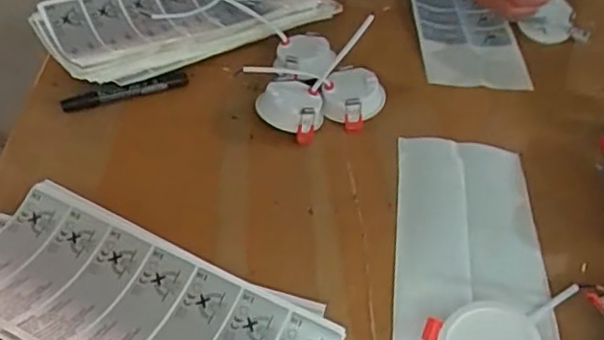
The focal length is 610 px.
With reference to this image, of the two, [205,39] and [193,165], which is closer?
[193,165]

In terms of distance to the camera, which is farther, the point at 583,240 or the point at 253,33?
the point at 253,33

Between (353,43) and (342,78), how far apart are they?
4.4 cm

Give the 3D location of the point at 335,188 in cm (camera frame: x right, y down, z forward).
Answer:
(3.1, 1.8, 57.6)

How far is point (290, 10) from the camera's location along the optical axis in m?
0.709

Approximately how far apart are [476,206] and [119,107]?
377 millimetres

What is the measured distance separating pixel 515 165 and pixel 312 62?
0.243 m

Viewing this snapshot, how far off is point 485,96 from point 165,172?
0.355 m

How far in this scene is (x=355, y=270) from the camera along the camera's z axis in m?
0.519

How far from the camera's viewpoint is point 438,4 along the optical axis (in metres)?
0.788

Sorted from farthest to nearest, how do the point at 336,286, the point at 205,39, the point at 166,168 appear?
the point at 205,39
the point at 166,168
the point at 336,286

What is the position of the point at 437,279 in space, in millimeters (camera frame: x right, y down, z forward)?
(113, 92, 508)

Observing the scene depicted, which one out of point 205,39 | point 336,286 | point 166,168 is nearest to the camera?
point 336,286

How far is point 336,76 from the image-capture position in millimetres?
658

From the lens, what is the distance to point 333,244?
536 millimetres

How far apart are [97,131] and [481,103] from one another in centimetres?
40.6

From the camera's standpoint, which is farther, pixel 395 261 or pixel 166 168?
pixel 166 168

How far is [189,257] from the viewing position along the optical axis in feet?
1.629

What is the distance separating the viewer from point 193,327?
1.527 ft

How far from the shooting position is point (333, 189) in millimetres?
575

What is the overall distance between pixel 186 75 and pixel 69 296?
0.288m

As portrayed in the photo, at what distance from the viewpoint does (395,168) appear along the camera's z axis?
0.608 meters

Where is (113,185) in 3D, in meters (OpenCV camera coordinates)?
(-0.178, 0.015, 0.576)
